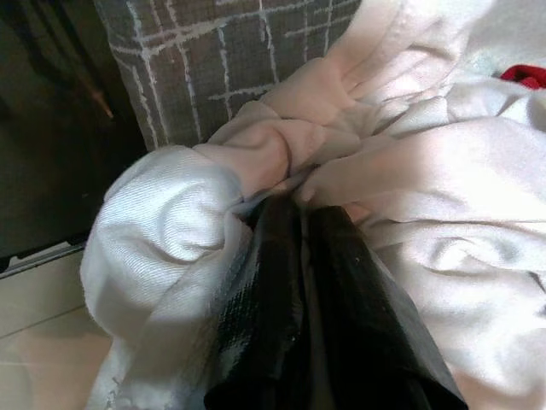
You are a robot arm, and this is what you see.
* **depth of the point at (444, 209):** 9 cm
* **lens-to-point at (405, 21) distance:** 10 cm
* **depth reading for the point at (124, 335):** 9 cm
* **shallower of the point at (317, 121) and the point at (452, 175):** the point at (452, 175)
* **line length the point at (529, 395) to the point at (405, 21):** 10 cm
